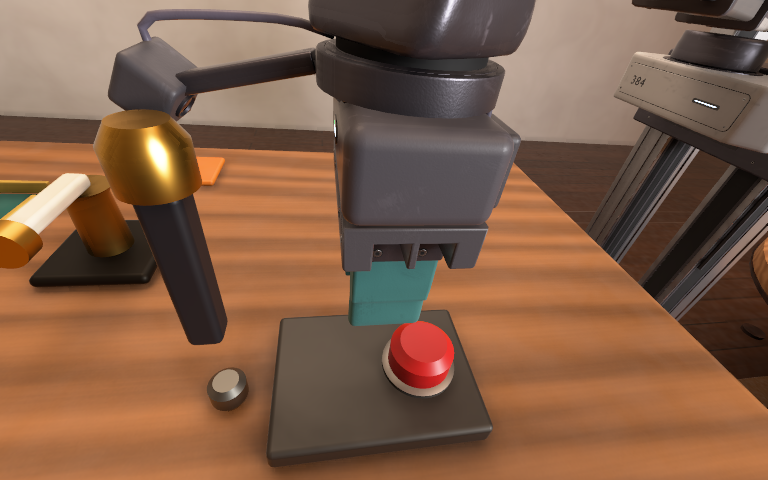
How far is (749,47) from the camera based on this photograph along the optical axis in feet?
1.910

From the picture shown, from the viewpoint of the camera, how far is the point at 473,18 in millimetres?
93

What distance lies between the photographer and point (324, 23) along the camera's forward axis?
0.366 ft

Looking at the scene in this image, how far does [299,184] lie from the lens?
1.520 ft

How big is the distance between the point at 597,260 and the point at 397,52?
39.8 cm

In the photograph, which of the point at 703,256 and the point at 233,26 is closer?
the point at 703,256

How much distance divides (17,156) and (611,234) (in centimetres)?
132.7

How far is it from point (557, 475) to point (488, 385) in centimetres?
6.5

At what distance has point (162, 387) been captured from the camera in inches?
8.98

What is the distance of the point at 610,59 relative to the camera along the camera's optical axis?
112.18 inches

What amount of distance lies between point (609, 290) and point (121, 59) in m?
0.425

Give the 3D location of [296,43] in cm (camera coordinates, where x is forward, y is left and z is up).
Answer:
(242.9, 63.3, 142.1)

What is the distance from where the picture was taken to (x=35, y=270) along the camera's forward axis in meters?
0.296

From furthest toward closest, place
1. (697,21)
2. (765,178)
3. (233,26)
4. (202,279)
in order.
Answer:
(233,26) → (765,178) → (697,21) → (202,279)

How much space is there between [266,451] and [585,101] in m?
3.696

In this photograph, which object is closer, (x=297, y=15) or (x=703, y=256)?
(x=703, y=256)

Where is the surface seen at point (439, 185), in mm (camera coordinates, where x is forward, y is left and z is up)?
(106, -18, 17)

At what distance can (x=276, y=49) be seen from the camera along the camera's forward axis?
2433 mm

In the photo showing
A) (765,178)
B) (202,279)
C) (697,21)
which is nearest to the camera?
(202,279)

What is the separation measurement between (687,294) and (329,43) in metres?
1.117

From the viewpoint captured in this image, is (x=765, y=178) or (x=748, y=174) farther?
(x=748, y=174)

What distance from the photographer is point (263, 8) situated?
2275 millimetres

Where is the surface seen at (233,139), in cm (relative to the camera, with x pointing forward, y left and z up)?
(251.7, 112.8, 75.3)
